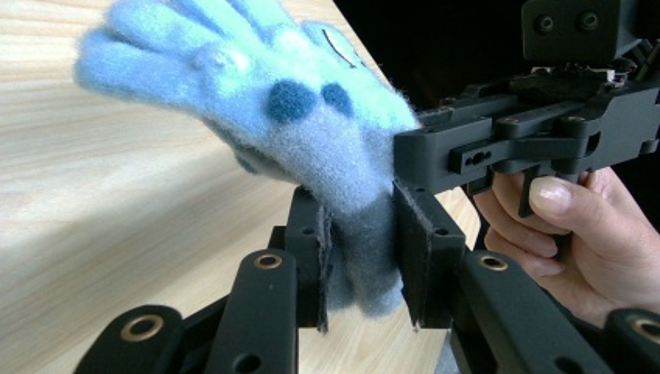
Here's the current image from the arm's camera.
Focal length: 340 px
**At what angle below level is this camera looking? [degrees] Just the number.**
37

